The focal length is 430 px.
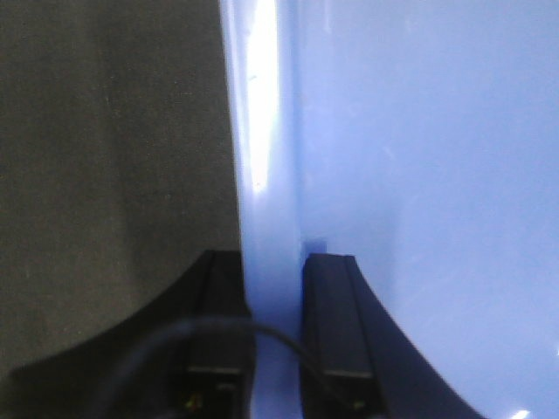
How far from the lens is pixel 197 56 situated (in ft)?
1.07

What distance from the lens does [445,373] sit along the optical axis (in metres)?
0.17

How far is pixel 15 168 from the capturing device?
0.33 meters

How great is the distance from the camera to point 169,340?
7.4 cm

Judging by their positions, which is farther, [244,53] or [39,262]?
[39,262]

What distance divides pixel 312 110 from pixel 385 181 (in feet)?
0.11

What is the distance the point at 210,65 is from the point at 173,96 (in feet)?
0.12

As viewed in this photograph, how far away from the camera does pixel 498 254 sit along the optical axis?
0.15m

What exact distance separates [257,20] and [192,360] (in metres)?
0.07

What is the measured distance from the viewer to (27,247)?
0.33 meters

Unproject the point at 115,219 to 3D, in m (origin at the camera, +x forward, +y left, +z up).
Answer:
(0.330, 0.117, -0.022)

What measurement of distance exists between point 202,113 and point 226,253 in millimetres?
234

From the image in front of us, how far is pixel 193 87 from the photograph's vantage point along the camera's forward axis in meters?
0.33

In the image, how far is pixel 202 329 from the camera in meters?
0.08

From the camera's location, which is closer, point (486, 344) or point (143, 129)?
point (486, 344)

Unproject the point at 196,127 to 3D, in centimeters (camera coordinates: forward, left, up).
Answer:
(32.7, 5.6, 4.8)

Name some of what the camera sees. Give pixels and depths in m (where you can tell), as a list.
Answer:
- thin dark cable (277, 333)
- black mat (106, 131): 0.329 m
- blue tray (419, 175): 0.142 m
